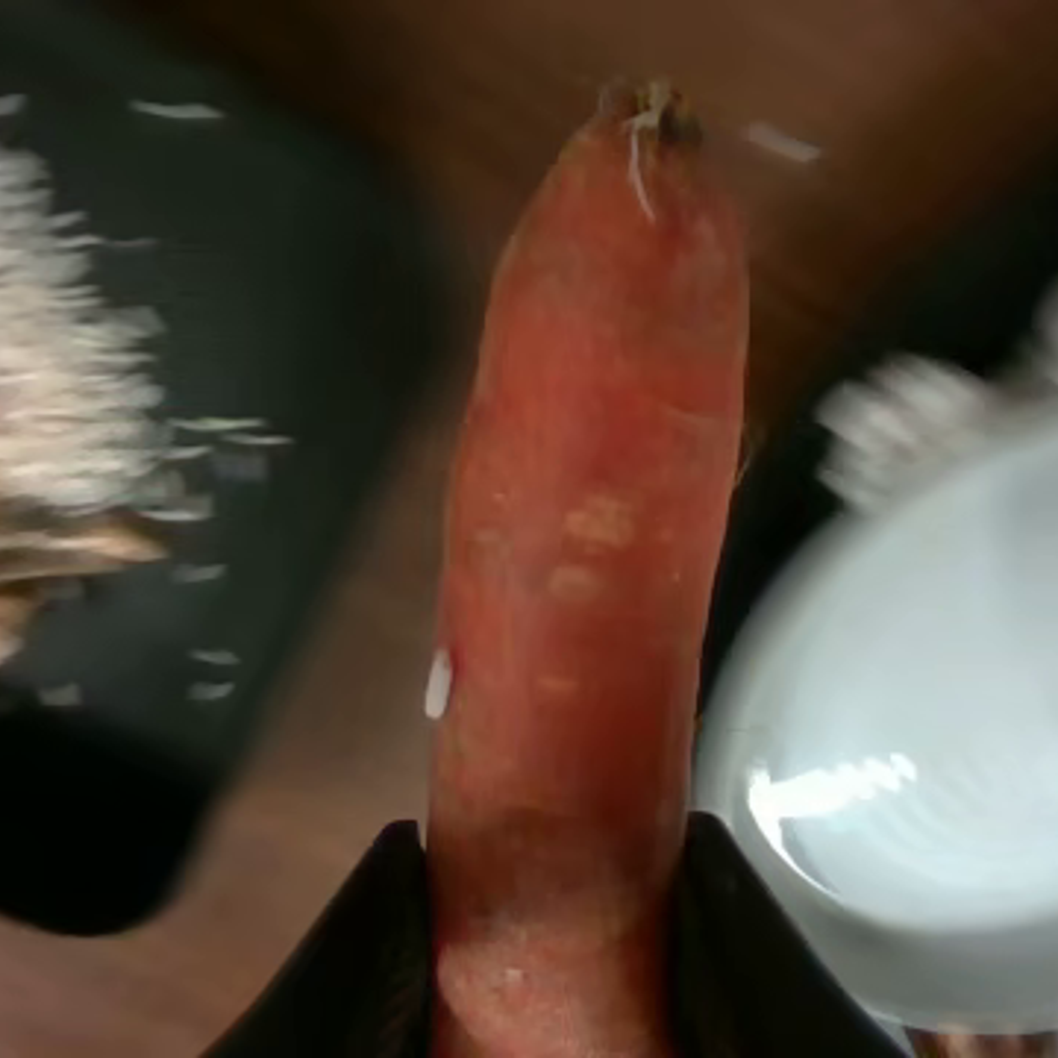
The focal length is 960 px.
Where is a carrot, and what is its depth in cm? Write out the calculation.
Pixel: (598, 454)
Opposite edges: (448, 560), (708, 589)
Span in the image = √((708 − 448)² + (589 − 560)²) = 262 px
Real span ≈ 2.2 cm
Distance from the camera = focal length × real span ÷ span in the image = 960 × 2.2 ÷ 262 = 8.1 cm
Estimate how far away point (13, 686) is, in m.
0.237
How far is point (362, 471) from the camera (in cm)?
22.7
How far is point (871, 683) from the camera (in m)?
0.247
